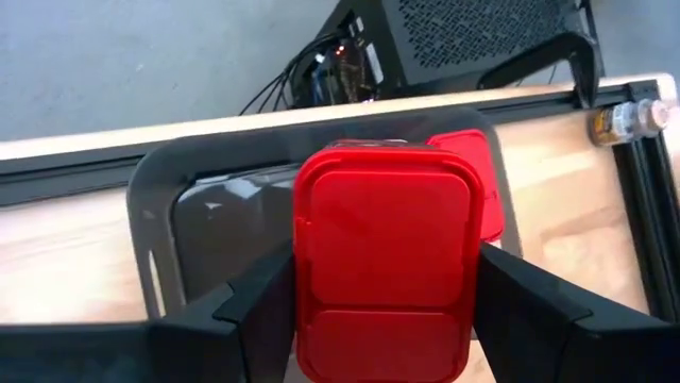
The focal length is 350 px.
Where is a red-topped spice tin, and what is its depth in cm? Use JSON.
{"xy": [384, 255], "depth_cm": 8.3}
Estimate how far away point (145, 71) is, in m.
0.997
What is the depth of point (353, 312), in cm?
8.5
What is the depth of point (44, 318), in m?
0.173
